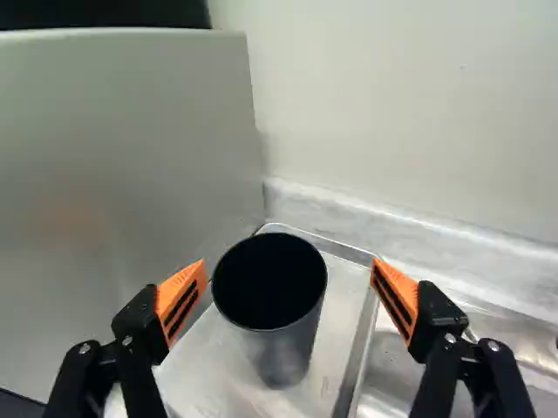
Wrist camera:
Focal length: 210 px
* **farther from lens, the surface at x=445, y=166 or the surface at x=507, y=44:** The surface at x=445, y=166
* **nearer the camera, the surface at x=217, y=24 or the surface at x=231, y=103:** The surface at x=231, y=103
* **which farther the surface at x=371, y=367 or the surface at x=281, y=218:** The surface at x=281, y=218
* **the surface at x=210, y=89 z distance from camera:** 8.9 in
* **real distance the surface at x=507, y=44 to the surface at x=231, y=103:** 11.9 in
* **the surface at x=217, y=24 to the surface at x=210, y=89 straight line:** 7.5 in
